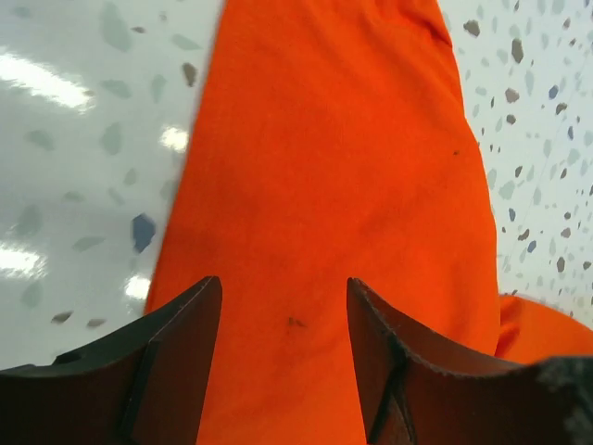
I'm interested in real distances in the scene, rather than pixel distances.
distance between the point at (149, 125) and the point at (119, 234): 6 centimetres
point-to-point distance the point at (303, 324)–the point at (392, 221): 10 centimetres
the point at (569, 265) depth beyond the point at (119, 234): 23 centimetres
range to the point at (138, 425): 7 centimetres
